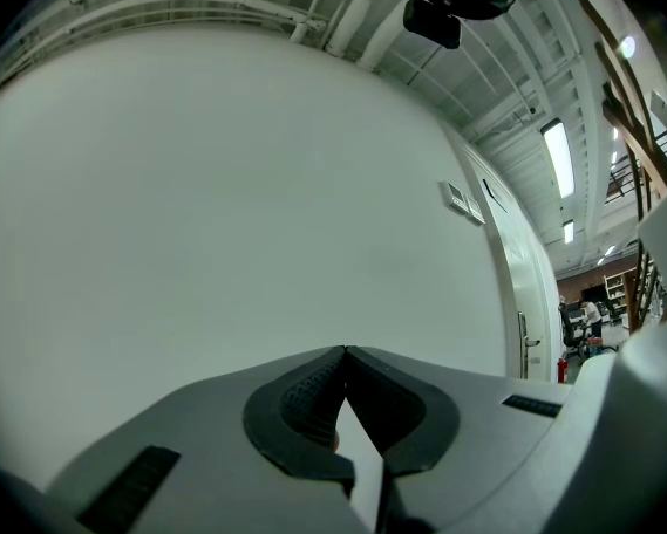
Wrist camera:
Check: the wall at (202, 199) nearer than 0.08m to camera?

No.

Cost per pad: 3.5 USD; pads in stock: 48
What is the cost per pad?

3.5 USD

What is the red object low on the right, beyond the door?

A fire extinguisher

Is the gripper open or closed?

Closed, with the tips together

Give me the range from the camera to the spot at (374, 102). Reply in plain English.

Measured from the camera, the spot at (374, 102) is 0.444m away.

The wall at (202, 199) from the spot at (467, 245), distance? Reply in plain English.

In the real scene, the wall at (202, 199) and the spot at (467, 245) are separated by 0.551m, point to point.

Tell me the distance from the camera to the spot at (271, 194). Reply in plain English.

From the viewpoint of this photo, the spot at (271, 194) is 0.216m away.

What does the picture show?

A wide-angle view past dark gripper fingers toward a blank white wall, with a door, ceiling pipes and lights, and a work area in the background at right.

